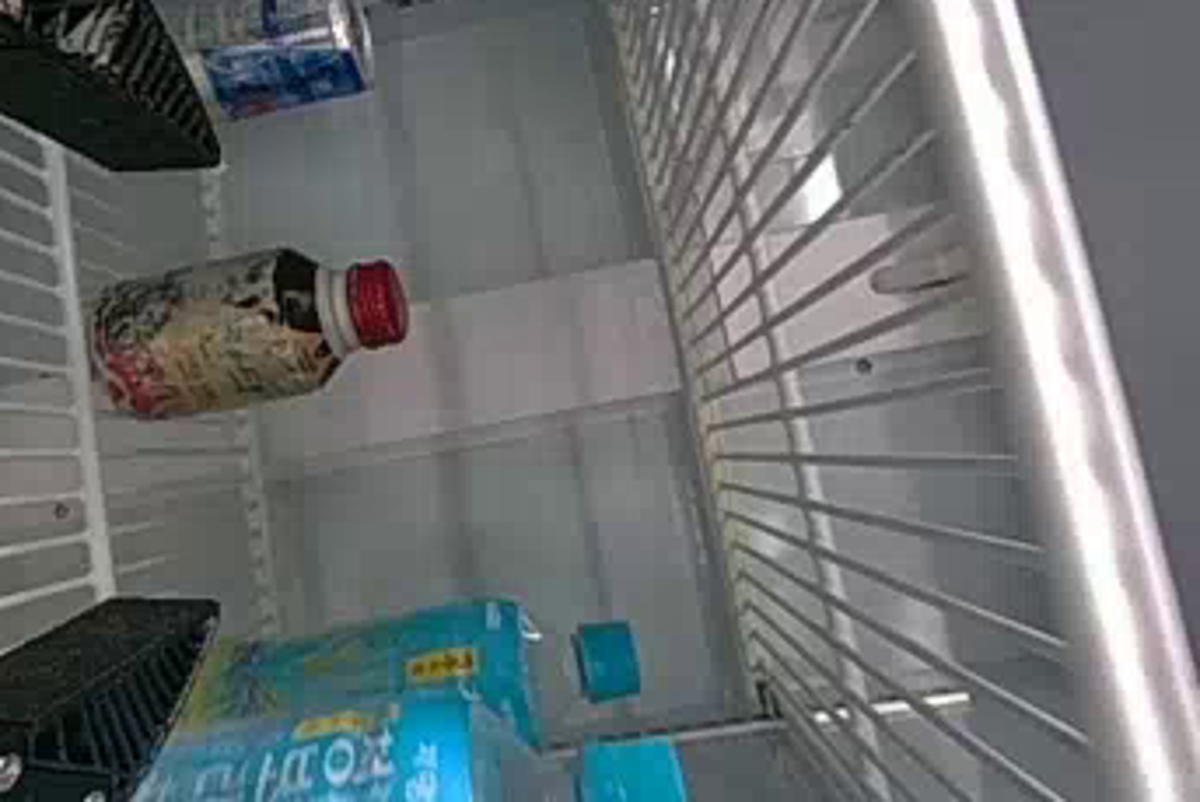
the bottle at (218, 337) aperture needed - 61 millimeters
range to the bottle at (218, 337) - 316 millimeters
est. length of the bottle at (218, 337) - 133 millimeters
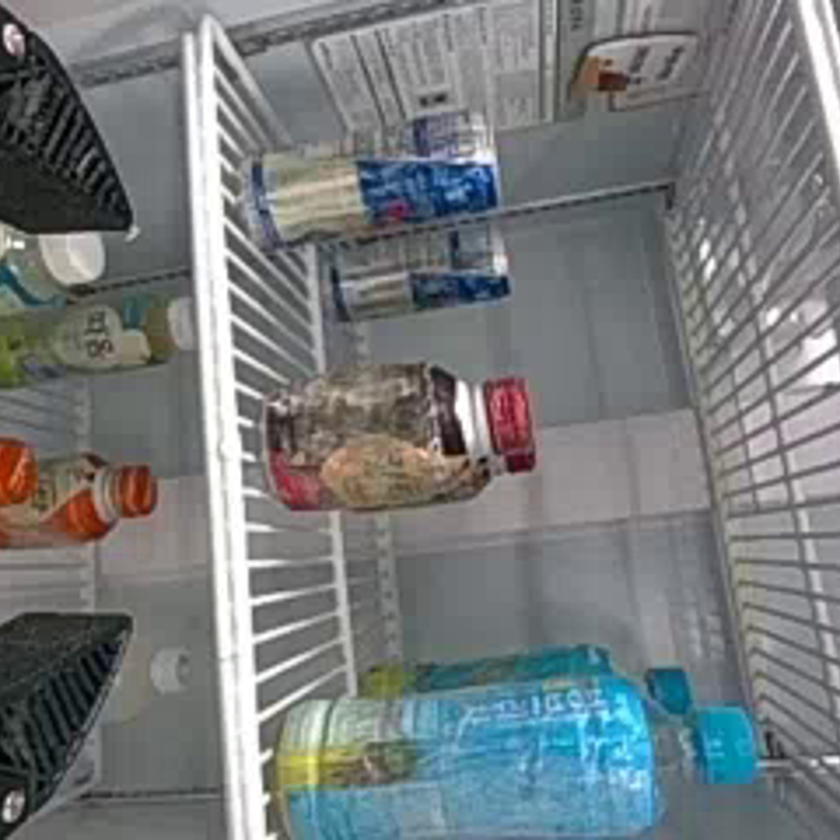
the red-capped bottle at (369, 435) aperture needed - 68 millimeters
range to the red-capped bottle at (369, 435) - 360 millimeters
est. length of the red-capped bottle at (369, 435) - 130 millimeters
